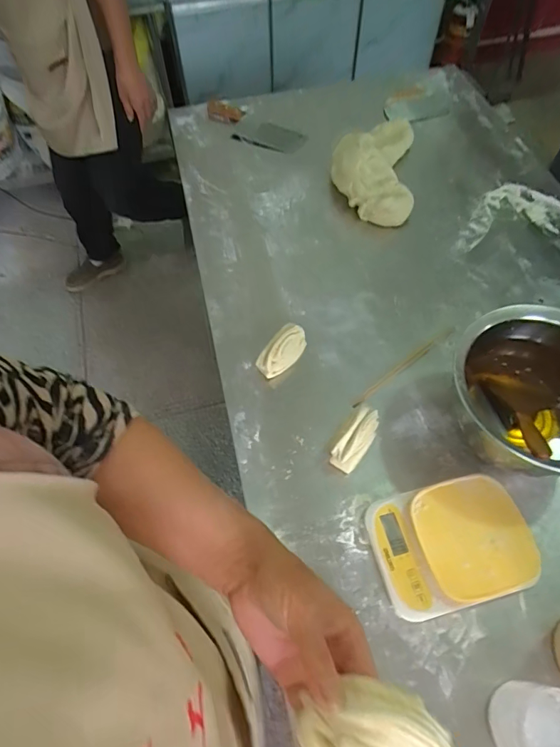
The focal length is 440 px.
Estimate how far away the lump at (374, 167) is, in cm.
94.2
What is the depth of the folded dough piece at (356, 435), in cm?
63.6
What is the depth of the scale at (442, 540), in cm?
57.0
